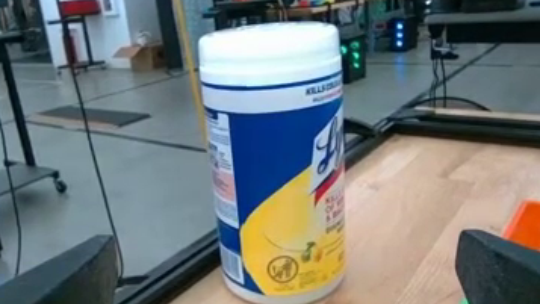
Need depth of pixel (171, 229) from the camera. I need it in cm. 199.8 centimetres
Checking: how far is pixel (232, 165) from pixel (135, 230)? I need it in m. 1.777 metres
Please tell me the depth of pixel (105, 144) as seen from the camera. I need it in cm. 316.6 centimetres
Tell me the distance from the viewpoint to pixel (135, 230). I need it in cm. 200.3 centimetres
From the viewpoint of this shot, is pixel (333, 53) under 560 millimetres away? yes
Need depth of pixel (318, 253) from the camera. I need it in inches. 14.6 inches
